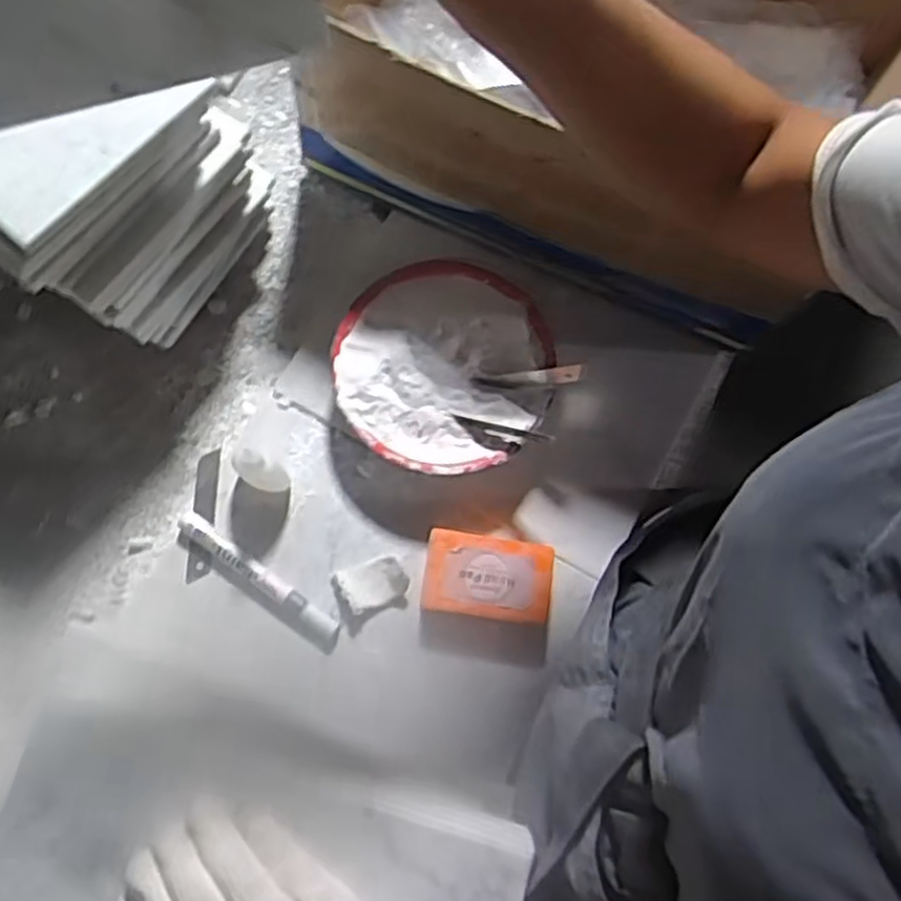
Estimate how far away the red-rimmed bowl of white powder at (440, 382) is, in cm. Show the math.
Endpoints: (330, 367), (579, 367)
Real size ~ 19.4 cm
Size in pixels = 579 - 330 = 249 px
Focal length ~ 790 px
Depth = focal length * real size / size in pixels = 790 * 19.4 / 249 = 61.6 cm
